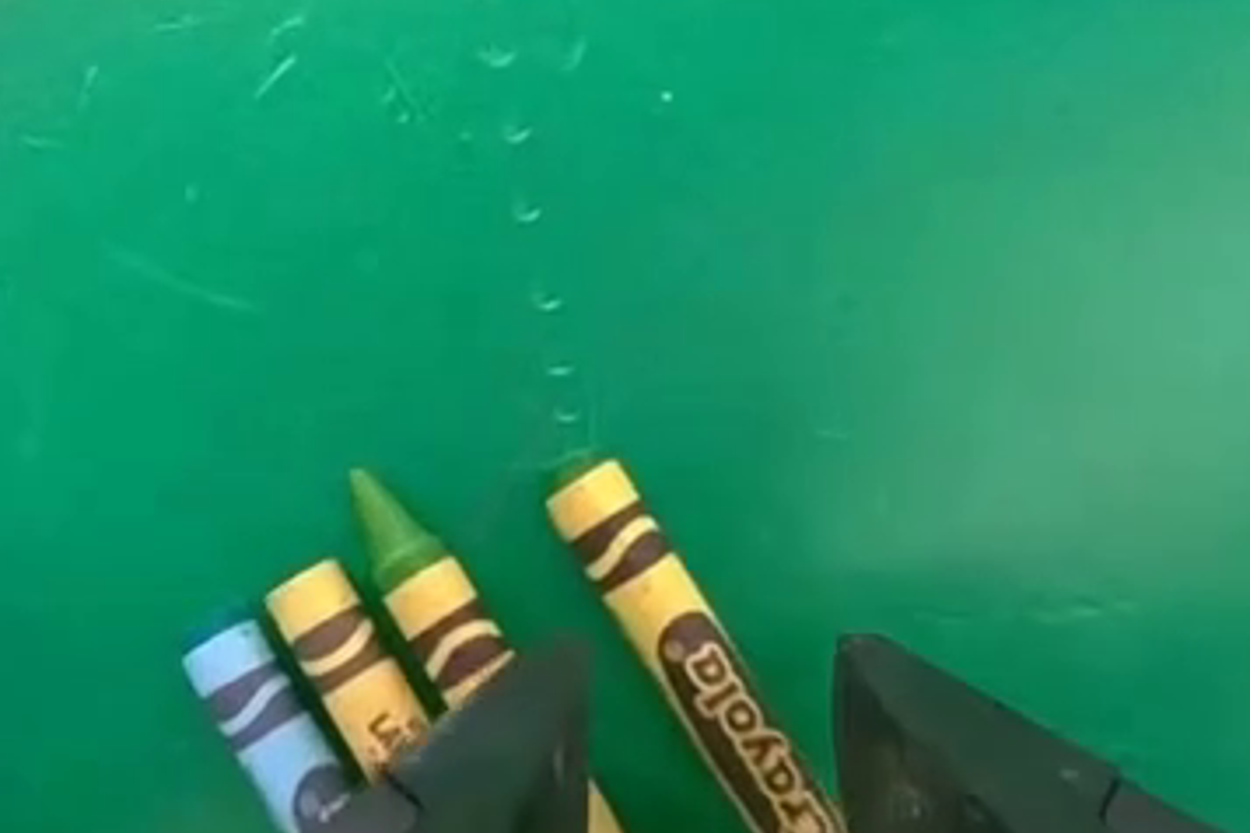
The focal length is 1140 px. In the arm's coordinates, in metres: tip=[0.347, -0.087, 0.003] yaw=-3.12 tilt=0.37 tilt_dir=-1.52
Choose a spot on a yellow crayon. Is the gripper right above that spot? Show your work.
Yellow crayon: at (348, 666)
Spot straight below the gripper: (713, 674)
Gap right in the picture ~ -0.037 m
Gap up in the picture ~ 0.001 m
Picture right, in the arm's axes = (cos(yaw), sin(yaw)) = (cos(-3.12), sin(-3.12)) = (-1.000, -0.022)
Picture up, in the arm's axes = (-sin(yaw), cos(yaw)) = (0.022, -1.000)
Move = gap right * picture right + gap up * picture up = -0.037 * (-1.000, -0.022) + 0.001 * (0.022, -1.000) = (0.037, 0.000) m
Target = tip + move = (0.347, -0.087) + (0.037, 0.000) = (0.384, -0.087) m
Distance to move = sqrt(0.037**2 + 0.000**2) = 0.037 m
Lined up (within 0.02 m)? 0.037 >= 0.02, so no
